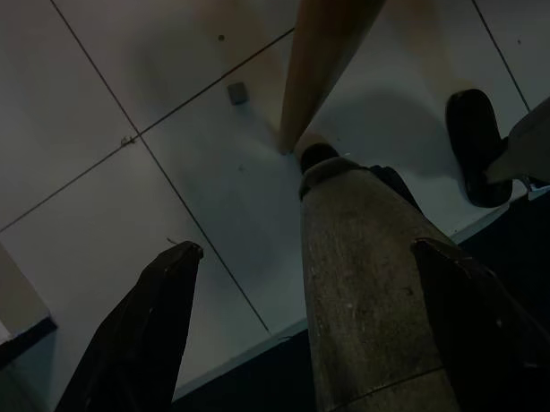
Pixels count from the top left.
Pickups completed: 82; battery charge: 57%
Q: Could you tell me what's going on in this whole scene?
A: This is a dim view looking down at a pale floor, with dark gripper fingers reaching in from the lower part of the picture. A tapered brownish object rises near the middle, and someone's foot in dark footwear is visible on the right. A small grey block and a few specks lie on the floor.
Q: Depth reading at the spot at pixel 418,93? No need to be exact.
A: 0.59 m
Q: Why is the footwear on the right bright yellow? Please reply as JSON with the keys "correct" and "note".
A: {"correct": false, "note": "The footwear on the right is dark, close to black, not bright yellow."}
Q: Find the distance between the spot at pixel 464,178 and the camera. No need to be exact.
A: 0.61 m
Q: Quick one: depth of the pale tiled floor seen at 100,126? No need to be exact.
A: 0.62 m
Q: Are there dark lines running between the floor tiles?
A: Yes, thin dark lines separate the tiles.
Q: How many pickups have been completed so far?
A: 82 pickups
